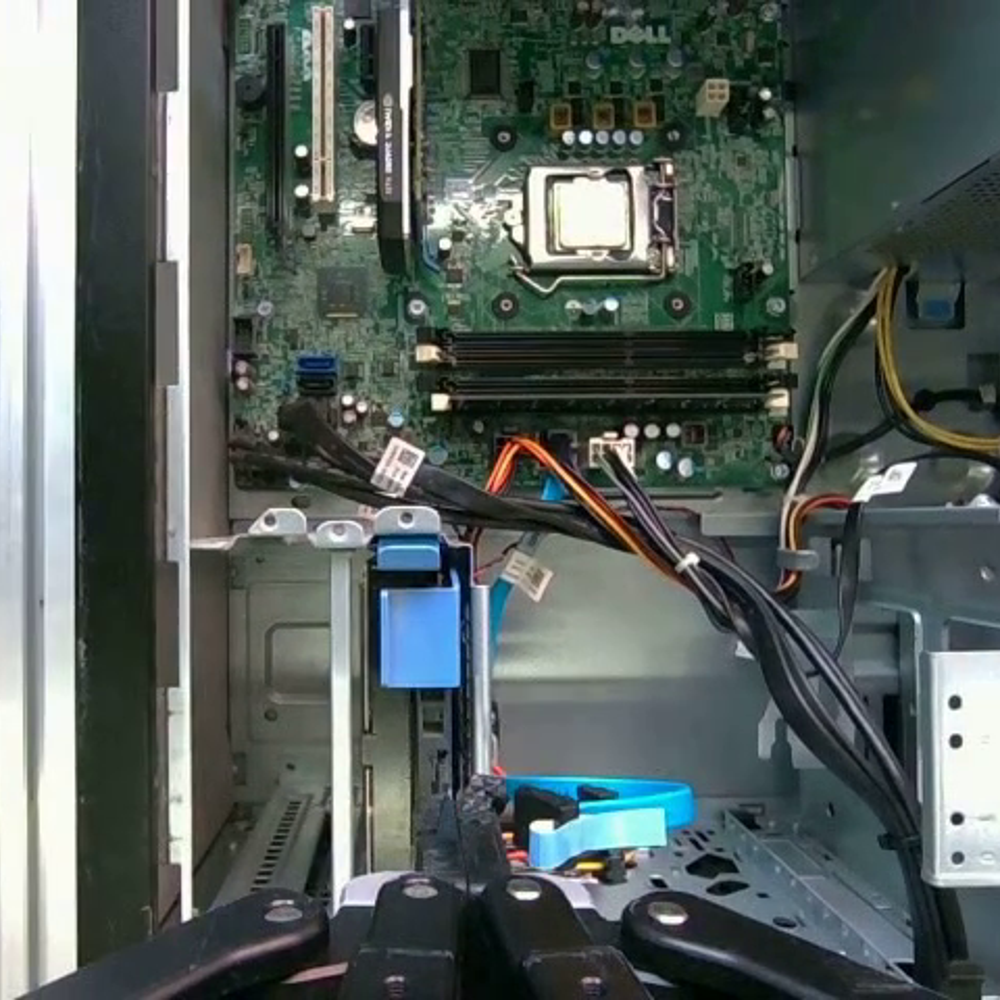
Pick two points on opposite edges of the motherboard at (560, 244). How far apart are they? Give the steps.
True size ≈ 24.2 cm
Edges: (234, 244), (786, 244)
Size in the image = 786 - 234 = 552 px
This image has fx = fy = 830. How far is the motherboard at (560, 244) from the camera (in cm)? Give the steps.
Depth = focal length * true size / size in the image = 830 * 24.2 / 552 = 36.4 cm
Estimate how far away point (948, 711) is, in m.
0.21
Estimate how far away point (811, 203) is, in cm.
35.8
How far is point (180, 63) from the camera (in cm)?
20.9
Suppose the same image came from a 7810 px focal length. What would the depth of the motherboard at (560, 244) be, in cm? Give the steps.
Depth = focal length * true size / size in the image = 7810 * 24.2 / 552 = 342.4 cm
